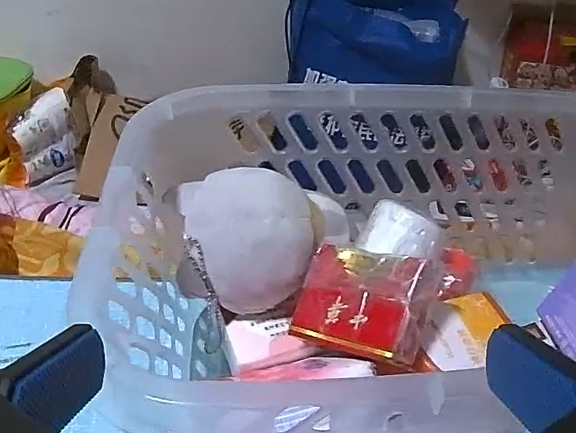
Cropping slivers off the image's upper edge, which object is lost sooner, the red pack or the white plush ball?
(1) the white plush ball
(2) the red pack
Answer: 1
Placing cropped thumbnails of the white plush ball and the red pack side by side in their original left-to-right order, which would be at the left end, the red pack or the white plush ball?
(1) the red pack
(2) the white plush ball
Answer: 2
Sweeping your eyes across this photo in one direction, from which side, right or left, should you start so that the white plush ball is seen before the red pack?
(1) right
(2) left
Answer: 2
